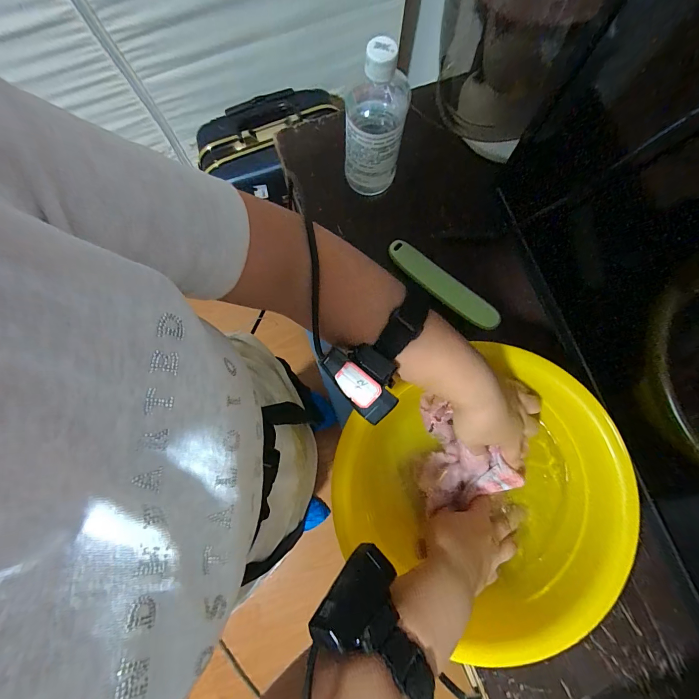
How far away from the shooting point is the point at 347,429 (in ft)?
1.143

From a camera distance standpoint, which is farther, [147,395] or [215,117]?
[215,117]

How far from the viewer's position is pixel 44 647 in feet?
0.458

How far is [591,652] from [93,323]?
1.865 ft

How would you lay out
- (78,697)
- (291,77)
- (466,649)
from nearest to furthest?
(78,697) → (466,649) → (291,77)

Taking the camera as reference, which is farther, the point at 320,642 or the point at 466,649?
the point at 466,649

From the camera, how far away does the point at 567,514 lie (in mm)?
381

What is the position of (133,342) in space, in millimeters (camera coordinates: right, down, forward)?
(-104, -3, 170)

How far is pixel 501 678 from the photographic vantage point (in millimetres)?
392

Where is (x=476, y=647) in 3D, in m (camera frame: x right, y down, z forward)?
(0.112, 0.263, 0.310)

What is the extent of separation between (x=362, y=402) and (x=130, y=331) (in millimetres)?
168

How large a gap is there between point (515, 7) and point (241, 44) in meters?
0.639

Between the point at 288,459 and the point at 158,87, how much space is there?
33.50 inches

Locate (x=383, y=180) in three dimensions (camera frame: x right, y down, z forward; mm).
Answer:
(45, -226, 471)

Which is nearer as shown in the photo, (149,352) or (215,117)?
(149,352)

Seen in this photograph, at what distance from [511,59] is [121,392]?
18.52 inches

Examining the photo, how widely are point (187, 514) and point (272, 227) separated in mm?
190

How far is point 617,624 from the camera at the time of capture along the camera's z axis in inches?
16.03

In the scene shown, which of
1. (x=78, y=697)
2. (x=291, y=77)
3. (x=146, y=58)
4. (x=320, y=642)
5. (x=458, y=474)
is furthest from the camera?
(x=291, y=77)

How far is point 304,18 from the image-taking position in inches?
28.46

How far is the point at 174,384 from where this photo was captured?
0.185 meters

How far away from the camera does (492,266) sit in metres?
0.470

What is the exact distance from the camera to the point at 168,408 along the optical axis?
0.183 meters
